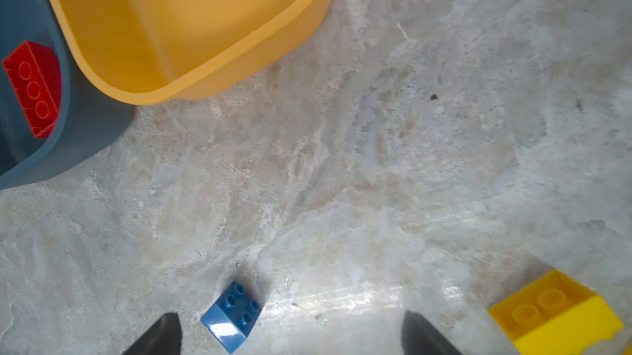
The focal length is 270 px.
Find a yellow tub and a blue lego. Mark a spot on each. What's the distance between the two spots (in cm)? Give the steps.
Yellow tub: pixel (180, 8), depth ≈ 20.3 cm
Blue lego: pixel (229, 319), depth ≈ 18.8 cm
Gap across the image ≈ 21.3 cm
Depth gap = 20.3 - 18.8 = 1.5 cm
Straight-line distance = sqrt(gap across the image^2 + depth gap^2) = sqrt(21.3^2 + 1.5^2) = 21.4 cm
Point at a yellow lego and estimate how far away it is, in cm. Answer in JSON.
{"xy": [553, 319], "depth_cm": 14.8}
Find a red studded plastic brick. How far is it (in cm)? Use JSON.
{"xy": [32, 65], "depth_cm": 21.4}
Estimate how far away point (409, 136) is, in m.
0.182
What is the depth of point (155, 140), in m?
0.224
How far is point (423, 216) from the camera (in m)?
0.184
